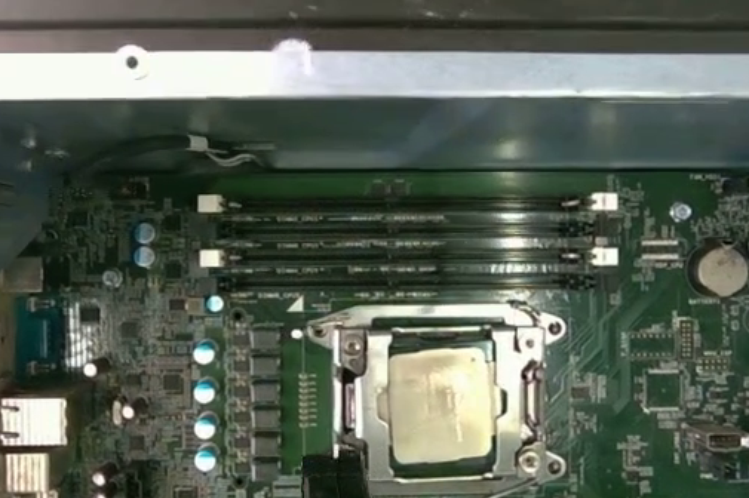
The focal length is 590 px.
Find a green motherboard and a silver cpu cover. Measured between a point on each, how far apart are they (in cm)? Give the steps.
Green motherboard: at (200, 298), depth ~ 22.8 cm
Silver cpu cover: at (441, 394), depth ~ 22.5 cm
Offset in the image plane ~ 9.9 cm
Depth offset = 22.8 - 22.5 = 0.3 cm
Distance = sqrt(offset in the image plane**2 + depth offset**2) = sqrt(9.9**2 + 0.3**2) = 9.9 cm
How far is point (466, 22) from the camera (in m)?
0.08
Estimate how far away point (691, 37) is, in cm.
8.4
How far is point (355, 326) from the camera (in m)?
0.23
